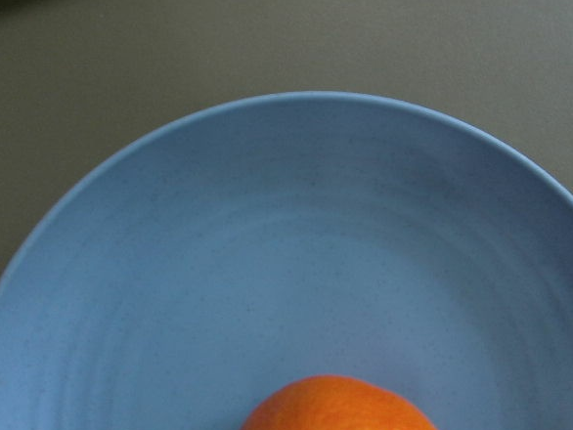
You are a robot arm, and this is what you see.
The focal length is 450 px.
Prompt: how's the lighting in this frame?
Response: It's fairly dim, with the surface around the dish looking dark and dull.

Prompt: How far back from the lens is the surface at <61, 0>, in m?
Response: I'd estimate 0.185 m.

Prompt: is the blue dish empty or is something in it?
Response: Something's in it

Prompt: Work out whether the surface at <0, 330> or the surface at <457, 99> is the more distant one.
Response: It would be the surface at <457, 99>.

Prompt: Taking the orange seen at <337, 411> as the closer one, how much farther is the surface at <258, 276>, in m?
Response: It's 0.045 m farther away.

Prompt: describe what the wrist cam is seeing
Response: A round blue dish with faint ridges and small specks sits on a plain grey-brown surface. A bright orange, rounded object that looks like a fruit is in the dish, cut off by the bottom edge of the photo.

Prompt: Where along the depth axis is the plate seen at <275, 239>, counting from the camera, in m?
Response: Looks like 0.170 m.

